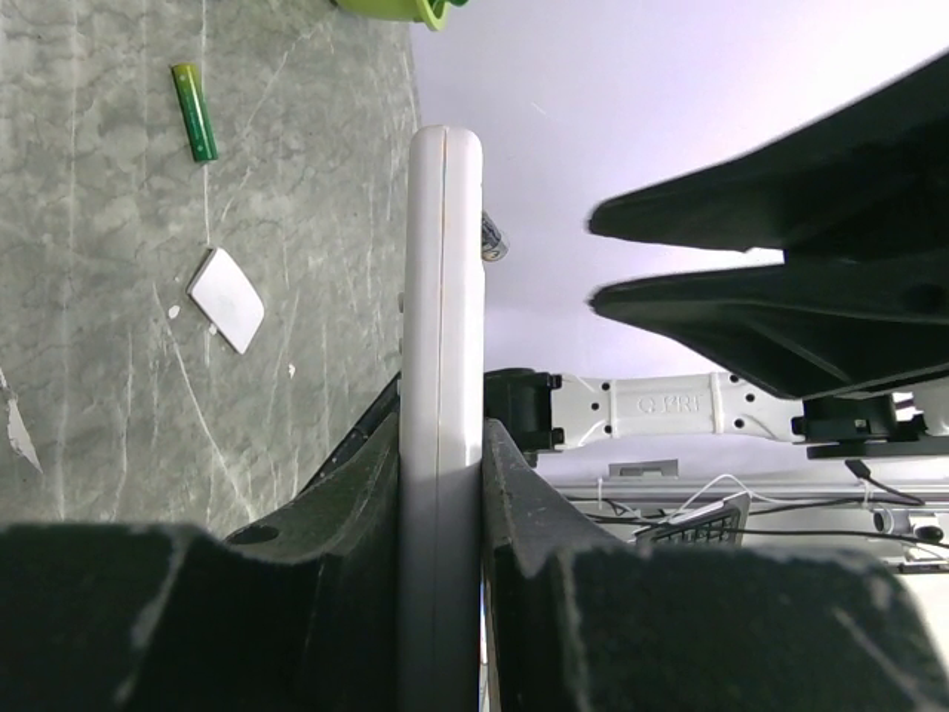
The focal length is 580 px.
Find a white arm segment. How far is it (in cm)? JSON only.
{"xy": [716, 404], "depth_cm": 45.3}
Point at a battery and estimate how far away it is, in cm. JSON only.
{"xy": [186, 74], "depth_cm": 26.7}
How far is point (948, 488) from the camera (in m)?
0.763
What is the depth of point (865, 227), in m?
0.174
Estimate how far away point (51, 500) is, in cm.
19.7
